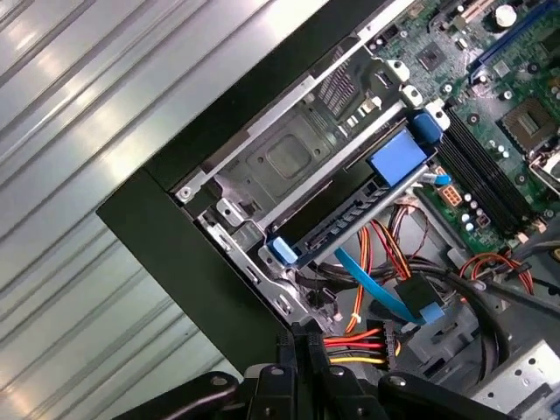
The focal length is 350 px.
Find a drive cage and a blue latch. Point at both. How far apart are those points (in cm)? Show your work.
Drive cage: pixel (290, 167), depth ≈ 34.8 cm
Blue latch: pixel (427, 128), depth ≈ 18.9 cm
Offset in the image plane ≈ 7.1 cm
Depth offset = 34.8 − 18.9 = 15.9 cm
Distance = √(offset in the image plane² + depth offset²) = √(7.1² + 15.9²) = 17.4 cm
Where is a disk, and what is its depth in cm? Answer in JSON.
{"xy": [350, 219], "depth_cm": 20.5}
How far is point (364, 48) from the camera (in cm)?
18.9
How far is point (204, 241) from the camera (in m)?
0.181
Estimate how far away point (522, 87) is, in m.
0.331
